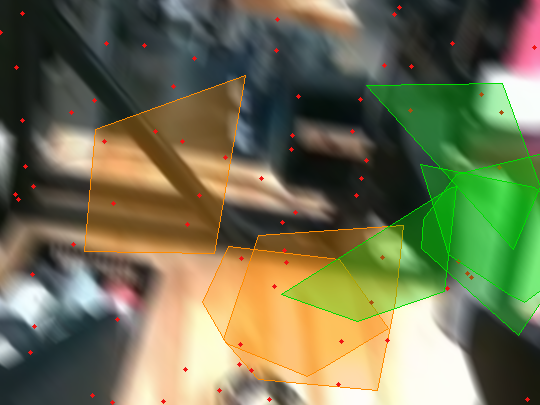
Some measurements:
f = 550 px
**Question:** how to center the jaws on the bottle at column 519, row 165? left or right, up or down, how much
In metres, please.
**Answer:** right 0.068 and up 0.021

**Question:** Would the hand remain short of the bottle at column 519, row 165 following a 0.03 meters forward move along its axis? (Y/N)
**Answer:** Y

